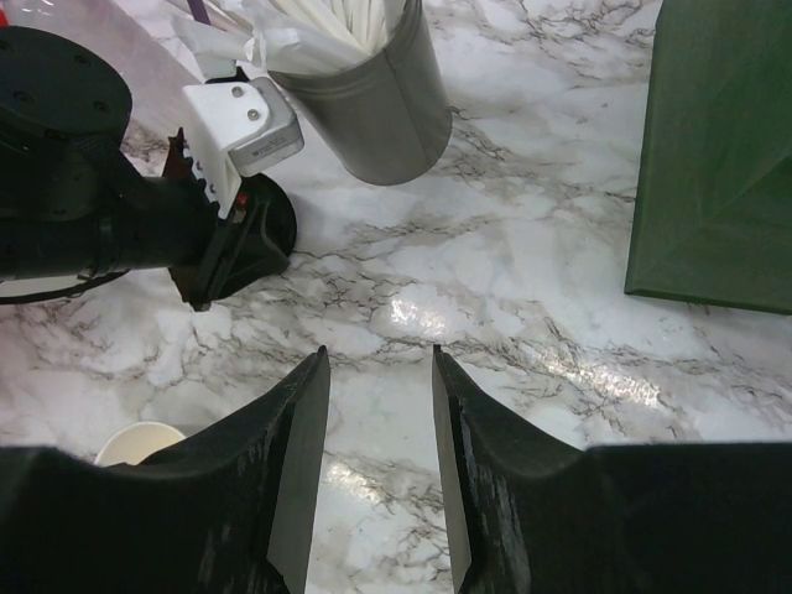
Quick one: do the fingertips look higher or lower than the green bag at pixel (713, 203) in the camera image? Lower
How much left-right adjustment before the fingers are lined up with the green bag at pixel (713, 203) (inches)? Right 5.1 in
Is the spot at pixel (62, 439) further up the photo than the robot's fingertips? No
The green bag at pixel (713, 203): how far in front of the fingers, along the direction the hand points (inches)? Approximately 2.7 in
